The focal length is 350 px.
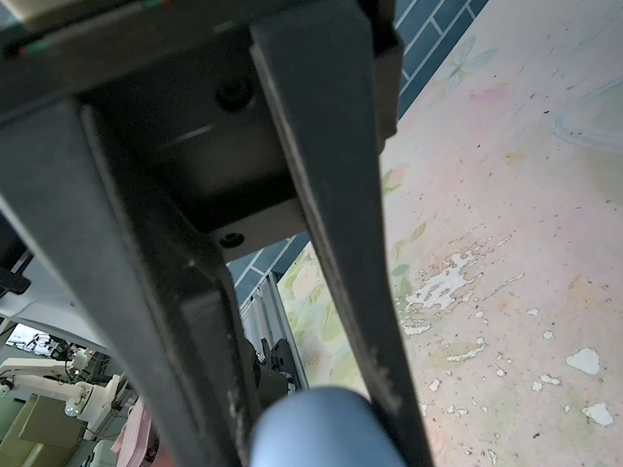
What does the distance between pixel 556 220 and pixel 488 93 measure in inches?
9.67

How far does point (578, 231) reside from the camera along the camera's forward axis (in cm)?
29.9

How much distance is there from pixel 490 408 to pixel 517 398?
0.078ft

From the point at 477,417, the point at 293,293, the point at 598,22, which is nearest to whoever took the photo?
the point at 477,417

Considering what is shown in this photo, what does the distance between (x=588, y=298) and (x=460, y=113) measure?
33.5 cm

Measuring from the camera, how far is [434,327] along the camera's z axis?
0.362m

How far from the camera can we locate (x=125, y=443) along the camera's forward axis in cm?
72.9

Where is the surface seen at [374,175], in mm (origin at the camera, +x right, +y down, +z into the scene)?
(11, -9, 58)

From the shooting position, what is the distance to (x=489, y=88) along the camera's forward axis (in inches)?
19.65

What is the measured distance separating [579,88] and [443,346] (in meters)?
0.300

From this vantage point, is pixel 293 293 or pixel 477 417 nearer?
pixel 477 417

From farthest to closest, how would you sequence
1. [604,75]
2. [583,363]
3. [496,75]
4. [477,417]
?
1. [496,75]
2. [604,75]
3. [477,417]
4. [583,363]

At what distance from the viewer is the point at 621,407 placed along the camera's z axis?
215mm

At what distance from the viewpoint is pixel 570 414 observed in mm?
234

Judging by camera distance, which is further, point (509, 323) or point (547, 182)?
point (547, 182)

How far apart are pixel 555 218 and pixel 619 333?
0.116m

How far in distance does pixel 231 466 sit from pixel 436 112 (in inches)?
23.55

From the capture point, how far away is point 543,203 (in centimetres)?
34.0

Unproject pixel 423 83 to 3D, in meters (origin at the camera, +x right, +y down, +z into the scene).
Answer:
(0.213, -0.260, 0.674)

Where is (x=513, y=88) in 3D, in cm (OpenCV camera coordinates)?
(26.4, -17.4, 46.1)

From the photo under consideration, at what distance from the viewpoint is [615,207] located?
0.938ft

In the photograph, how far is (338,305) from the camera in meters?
0.064

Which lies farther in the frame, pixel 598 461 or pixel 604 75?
pixel 604 75
